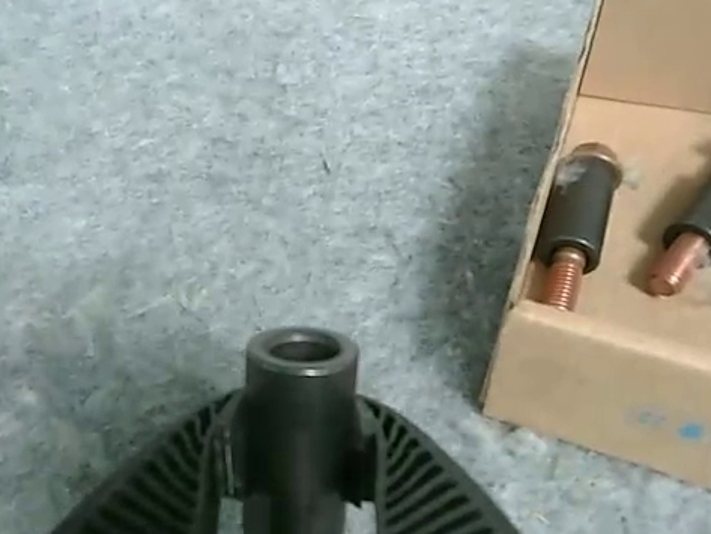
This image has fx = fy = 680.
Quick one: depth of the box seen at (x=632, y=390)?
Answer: 0.149 metres
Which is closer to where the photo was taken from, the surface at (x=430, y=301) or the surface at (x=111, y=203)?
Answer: the surface at (x=430, y=301)
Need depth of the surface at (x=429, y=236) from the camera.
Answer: 0.229 metres
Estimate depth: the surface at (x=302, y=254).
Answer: 0.226 metres
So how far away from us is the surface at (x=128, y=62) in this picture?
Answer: 0.299 metres
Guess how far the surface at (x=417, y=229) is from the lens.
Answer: 0.231 metres
